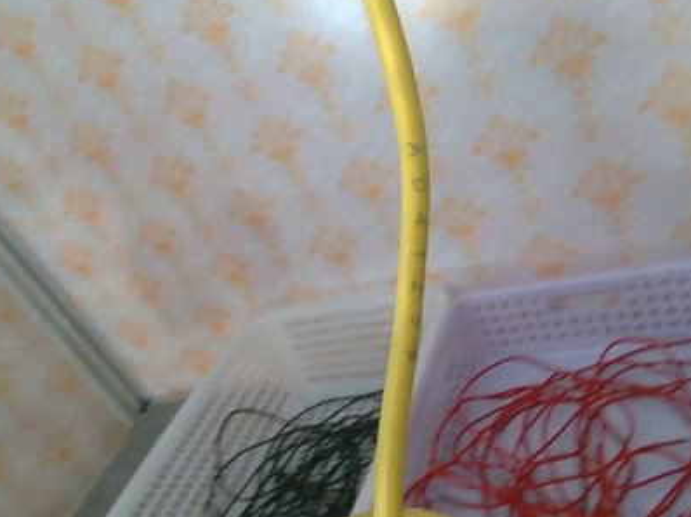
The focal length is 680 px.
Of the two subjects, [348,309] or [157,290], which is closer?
[348,309]

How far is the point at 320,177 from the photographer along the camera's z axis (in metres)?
0.676

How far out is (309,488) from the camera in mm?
641

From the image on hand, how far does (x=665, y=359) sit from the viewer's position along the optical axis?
572 millimetres

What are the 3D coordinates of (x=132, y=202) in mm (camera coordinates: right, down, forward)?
(-237, -62, 787)

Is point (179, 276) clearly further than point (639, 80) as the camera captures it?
Yes

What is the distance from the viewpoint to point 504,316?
656 millimetres

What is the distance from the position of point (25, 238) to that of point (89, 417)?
257 millimetres

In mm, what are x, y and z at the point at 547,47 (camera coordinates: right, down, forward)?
(158, -164, 523)

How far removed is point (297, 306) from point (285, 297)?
3.4 centimetres

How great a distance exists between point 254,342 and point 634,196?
428mm

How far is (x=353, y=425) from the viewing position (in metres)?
0.677

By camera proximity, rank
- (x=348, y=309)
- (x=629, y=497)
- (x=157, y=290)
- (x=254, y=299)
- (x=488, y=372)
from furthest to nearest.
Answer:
(x=157, y=290) → (x=254, y=299) → (x=348, y=309) → (x=488, y=372) → (x=629, y=497)

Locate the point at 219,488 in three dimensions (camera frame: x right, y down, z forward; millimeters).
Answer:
(-124, 228, 673)

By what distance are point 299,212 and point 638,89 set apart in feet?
1.139

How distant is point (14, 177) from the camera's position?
832mm

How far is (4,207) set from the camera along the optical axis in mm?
873

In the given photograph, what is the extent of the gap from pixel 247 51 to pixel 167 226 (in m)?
0.252

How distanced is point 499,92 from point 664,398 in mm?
291

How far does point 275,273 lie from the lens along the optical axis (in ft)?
2.540

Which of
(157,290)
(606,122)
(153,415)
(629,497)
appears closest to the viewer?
(629,497)

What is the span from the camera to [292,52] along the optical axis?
606 mm

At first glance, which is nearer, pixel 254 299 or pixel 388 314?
pixel 388 314
